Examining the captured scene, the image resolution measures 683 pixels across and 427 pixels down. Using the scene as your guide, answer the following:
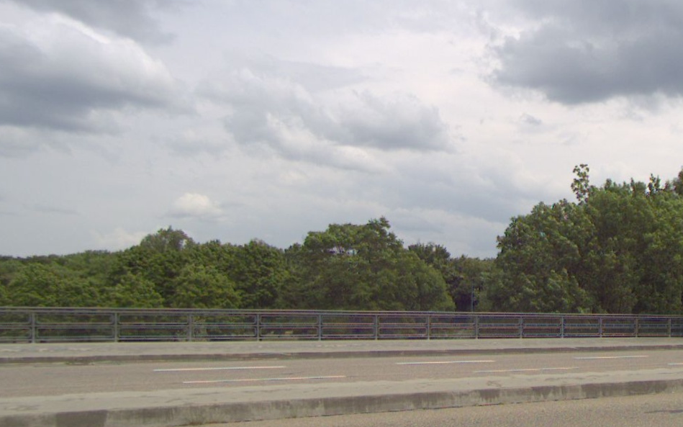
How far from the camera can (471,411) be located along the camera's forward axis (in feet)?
27.6

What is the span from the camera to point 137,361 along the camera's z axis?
18028 mm

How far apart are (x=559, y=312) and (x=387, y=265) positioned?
1517 inches

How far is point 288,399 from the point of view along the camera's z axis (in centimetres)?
809

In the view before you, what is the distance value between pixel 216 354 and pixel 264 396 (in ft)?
39.7

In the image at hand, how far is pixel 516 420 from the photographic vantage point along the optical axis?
25.7 feet

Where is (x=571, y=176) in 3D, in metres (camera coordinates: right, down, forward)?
(19.18, -3.08, 57.69)

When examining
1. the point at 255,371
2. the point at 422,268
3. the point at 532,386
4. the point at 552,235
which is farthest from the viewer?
the point at 422,268

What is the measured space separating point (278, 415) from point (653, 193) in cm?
3516

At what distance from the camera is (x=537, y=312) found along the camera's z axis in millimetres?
31983

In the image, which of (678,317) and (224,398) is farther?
(678,317)

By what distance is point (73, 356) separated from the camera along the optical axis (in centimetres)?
1862

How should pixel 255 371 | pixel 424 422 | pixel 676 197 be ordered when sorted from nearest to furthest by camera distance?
pixel 424 422
pixel 255 371
pixel 676 197

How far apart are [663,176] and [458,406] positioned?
37.6m

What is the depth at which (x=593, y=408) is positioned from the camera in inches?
339

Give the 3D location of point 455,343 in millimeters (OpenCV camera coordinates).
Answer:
(3751, 4108, 22832)

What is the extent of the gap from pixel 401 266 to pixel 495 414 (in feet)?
224

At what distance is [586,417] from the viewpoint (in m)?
7.97

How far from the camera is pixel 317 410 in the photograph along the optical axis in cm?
815

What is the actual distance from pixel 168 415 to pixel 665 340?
24.0 meters

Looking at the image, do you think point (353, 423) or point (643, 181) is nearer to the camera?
point (353, 423)

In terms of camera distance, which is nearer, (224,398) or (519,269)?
(224,398)

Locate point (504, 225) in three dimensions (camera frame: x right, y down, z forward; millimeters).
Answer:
(8261, 557, 35435)
